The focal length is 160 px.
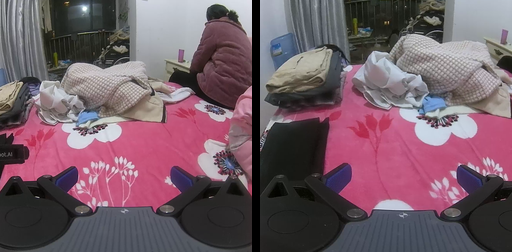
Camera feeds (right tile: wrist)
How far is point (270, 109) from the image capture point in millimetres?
1215

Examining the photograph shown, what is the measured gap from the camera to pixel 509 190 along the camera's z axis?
2.80 inches

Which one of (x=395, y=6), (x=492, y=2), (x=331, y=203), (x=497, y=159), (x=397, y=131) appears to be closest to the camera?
(x=331, y=203)

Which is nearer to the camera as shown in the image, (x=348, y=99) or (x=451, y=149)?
(x=451, y=149)

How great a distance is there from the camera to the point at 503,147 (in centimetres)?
34.0

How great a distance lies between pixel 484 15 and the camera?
1242 mm

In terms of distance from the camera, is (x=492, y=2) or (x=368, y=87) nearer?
(x=368, y=87)

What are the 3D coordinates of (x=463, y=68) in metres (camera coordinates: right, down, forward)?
(0.225, -0.173, 0.420)

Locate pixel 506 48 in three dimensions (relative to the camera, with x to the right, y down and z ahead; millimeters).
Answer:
(1084, -732, 1058)

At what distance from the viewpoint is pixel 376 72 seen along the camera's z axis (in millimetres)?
473

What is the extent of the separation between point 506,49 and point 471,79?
1.16m

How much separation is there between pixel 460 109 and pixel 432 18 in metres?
1.80

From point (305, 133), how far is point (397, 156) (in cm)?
24.8

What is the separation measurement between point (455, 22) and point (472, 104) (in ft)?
4.77

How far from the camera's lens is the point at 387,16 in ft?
8.65

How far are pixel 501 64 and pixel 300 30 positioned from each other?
5.905ft

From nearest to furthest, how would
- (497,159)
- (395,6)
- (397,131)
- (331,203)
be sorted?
1. (331,203)
2. (497,159)
3. (397,131)
4. (395,6)

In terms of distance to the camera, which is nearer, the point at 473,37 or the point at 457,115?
the point at 457,115

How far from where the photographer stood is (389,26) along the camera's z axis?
275.7 centimetres

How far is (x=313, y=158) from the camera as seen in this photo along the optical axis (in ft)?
1.14

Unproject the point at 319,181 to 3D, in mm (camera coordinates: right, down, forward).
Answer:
(-42, 33, 90)

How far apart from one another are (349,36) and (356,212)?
7.193 feet

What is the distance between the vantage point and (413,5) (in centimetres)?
247.1
